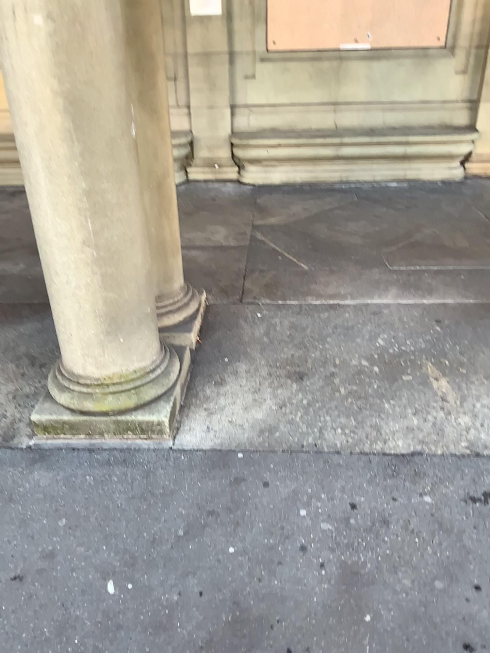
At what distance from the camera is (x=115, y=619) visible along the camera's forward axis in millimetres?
1592

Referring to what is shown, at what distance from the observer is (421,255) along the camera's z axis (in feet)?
12.9

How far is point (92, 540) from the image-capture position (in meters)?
1.82

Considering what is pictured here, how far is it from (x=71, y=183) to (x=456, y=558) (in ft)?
5.77

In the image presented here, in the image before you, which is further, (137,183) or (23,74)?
(137,183)

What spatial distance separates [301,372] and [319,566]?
1062 millimetres

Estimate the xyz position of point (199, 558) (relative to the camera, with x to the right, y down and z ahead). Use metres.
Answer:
(-0.15, 0.78, 1.75)

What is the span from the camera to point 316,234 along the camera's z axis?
4395mm

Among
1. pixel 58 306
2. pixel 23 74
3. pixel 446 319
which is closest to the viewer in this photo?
pixel 23 74

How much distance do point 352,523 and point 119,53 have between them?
5.80ft

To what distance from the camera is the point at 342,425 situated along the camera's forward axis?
228 centimetres

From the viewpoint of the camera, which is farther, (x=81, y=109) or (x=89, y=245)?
(x=89, y=245)

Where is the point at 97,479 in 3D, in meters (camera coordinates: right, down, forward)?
(-0.56, 0.61, 2.06)

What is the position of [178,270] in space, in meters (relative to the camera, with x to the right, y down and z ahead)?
(-0.35, -0.26, 2.86)

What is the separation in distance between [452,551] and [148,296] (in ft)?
4.67

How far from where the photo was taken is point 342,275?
362cm

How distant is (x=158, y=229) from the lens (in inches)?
94.1

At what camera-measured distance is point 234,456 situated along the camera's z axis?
214 cm

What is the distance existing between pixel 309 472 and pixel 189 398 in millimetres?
687

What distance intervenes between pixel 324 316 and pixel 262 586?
174cm

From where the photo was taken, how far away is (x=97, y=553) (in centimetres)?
178

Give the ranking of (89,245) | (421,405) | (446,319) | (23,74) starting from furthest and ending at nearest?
1. (446,319)
2. (421,405)
3. (89,245)
4. (23,74)

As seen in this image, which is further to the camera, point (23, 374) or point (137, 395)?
point (23, 374)
